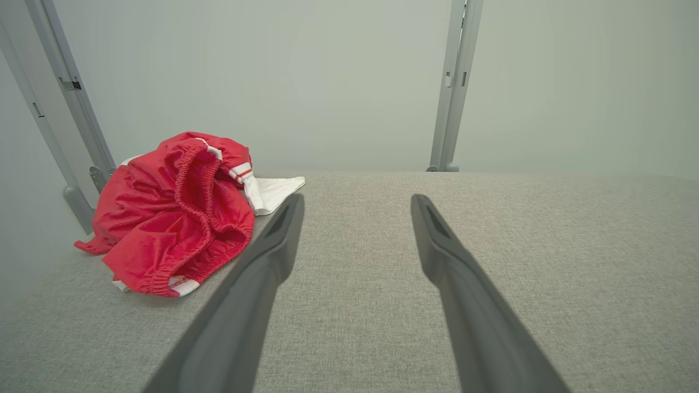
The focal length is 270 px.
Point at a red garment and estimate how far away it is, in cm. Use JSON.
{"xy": [173, 220], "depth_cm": 28.6}
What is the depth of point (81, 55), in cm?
65.3
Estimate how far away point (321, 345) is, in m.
0.20
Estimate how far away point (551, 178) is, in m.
0.45
